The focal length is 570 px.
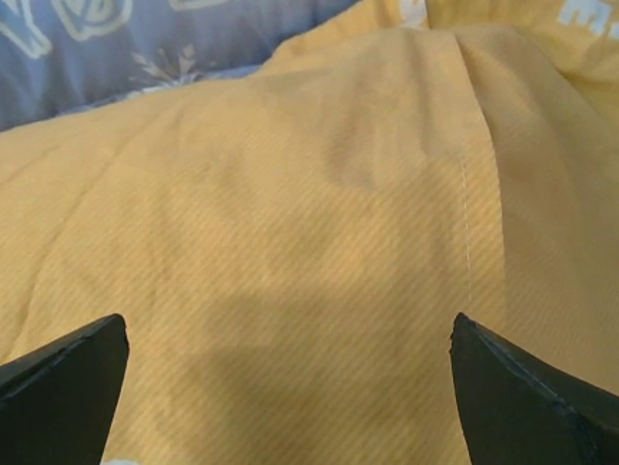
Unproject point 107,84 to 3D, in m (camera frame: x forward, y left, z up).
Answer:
(0.389, 0.137, 0.100)

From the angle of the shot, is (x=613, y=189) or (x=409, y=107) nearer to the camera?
(x=409, y=107)

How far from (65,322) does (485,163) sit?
0.14 metres

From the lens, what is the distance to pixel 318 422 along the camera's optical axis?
0.16m

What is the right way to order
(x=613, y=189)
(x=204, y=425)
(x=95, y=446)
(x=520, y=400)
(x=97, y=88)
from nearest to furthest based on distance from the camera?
(x=520, y=400) → (x=95, y=446) → (x=204, y=425) → (x=613, y=189) → (x=97, y=88)

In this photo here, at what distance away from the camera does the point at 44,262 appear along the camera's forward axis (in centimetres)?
18.8

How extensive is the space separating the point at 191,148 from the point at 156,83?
0.21 metres

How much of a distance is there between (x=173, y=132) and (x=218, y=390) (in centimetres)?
9.9

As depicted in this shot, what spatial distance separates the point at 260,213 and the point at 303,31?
20.5 centimetres

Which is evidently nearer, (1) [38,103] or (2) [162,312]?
(2) [162,312]

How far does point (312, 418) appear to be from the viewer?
0.520 feet

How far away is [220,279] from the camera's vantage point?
0.577 ft

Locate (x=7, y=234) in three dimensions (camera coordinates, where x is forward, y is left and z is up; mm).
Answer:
(195, 105, -1)

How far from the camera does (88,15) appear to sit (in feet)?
1.14

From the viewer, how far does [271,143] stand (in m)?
0.20

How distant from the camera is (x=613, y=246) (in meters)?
0.26

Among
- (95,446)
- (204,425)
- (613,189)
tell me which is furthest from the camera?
(613,189)

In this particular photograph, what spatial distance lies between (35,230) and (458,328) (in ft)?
0.47

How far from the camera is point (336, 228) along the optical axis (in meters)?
0.17

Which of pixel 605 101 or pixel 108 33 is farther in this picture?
pixel 108 33

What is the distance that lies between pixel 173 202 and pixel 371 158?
0.220 ft

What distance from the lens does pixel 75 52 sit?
0.37 metres

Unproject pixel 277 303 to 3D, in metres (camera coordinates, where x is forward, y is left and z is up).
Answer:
(0.170, 0.010, -0.022)
